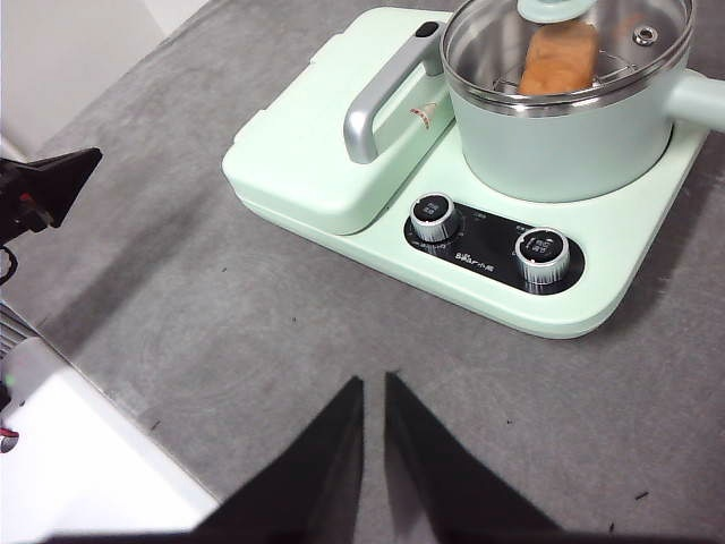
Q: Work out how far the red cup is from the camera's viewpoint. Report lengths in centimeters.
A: I don't see any red cup in this image.
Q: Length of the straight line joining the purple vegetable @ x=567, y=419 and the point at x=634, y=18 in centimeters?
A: The camera can't see the purple vegetable from here.
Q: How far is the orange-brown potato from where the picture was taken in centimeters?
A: Maybe 33.5 centimetres.
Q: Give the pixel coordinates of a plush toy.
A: No plush toy in view, so I can't say.
